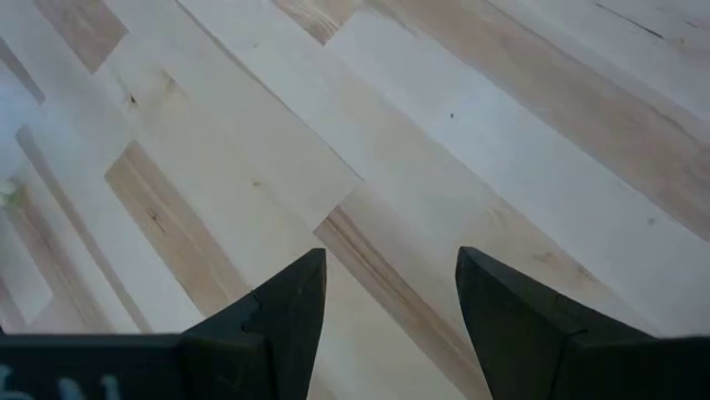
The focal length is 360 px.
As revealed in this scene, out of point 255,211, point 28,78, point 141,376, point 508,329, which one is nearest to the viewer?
point 141,376

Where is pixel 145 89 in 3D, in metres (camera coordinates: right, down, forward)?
(-0.160, -0.084, 0.275)

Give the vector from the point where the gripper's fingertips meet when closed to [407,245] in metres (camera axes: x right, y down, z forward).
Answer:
(0.018, 0.006, 0.097)

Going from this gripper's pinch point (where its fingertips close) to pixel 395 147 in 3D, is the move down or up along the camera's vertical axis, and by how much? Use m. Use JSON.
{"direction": "up", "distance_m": 0.050}

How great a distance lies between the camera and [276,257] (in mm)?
228

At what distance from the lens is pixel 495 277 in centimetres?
8.4

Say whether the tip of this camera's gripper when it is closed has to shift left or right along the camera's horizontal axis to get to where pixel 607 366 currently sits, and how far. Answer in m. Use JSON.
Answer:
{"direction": "right", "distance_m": 0.023}

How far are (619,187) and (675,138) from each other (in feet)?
0.112

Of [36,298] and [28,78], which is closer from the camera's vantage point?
[36,298]

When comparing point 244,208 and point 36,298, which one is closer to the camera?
point 244,208

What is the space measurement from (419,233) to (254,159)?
0.118 m

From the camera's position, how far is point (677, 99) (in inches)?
6.99

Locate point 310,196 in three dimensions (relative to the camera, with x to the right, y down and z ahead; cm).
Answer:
(-2.9, -0.3, 22.7)

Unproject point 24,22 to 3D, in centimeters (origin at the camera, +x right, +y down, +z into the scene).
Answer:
(-29.6, -15.8, 32.3)

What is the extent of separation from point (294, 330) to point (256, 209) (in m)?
0.170

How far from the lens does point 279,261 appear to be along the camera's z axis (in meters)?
0.227

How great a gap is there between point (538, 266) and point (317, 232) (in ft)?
0.402

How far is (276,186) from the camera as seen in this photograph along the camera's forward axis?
23.4 centimetres

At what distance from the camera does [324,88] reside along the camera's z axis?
0.763 ft

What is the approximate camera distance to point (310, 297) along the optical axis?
0.086 m

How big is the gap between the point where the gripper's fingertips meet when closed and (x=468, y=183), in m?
0.108

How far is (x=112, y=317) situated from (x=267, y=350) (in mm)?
259

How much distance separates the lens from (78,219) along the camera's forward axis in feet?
0.912

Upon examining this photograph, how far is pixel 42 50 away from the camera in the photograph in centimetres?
31.3

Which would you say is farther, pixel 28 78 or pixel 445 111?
pixel 28 78

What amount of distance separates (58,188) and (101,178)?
0.147 feet

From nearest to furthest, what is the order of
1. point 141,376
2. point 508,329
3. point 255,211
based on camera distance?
point 141,376 → point 508,329 → point 255,211
